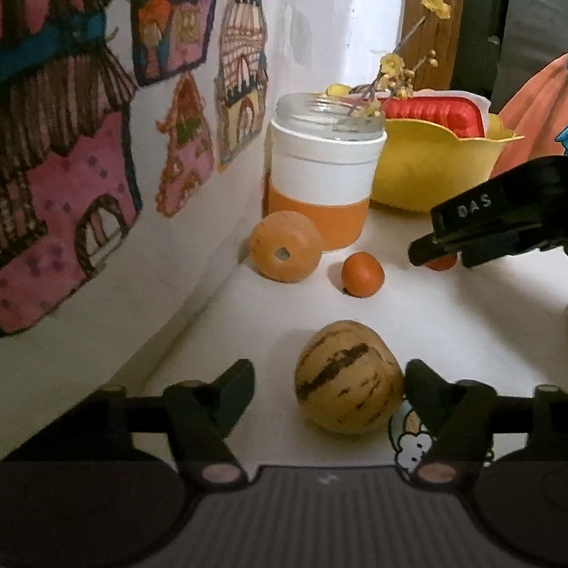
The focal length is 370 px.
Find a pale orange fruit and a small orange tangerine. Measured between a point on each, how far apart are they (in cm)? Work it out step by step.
Pale orange fruit: pixel (285, 246), depth ≈ 23.1 cm
Small orange tangerine: pixel (362, 274), depth ≈ 23.4 cm
Offset in the image plane ≈ 5.2 cm
Depth offset = 23.4 - 23.1 = 0.3 cm
Straight-line distance = √(offset in the image plane² + depth offset²) = √(5.2² + 0.3²) = 5.2 cm
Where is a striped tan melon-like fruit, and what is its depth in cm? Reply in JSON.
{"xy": [348, 376], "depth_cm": 13.8}
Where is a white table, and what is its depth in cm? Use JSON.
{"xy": [475, 330], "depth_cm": 23.0}
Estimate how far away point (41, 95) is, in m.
0.066
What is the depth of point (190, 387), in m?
0.102
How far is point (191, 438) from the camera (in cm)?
7.3
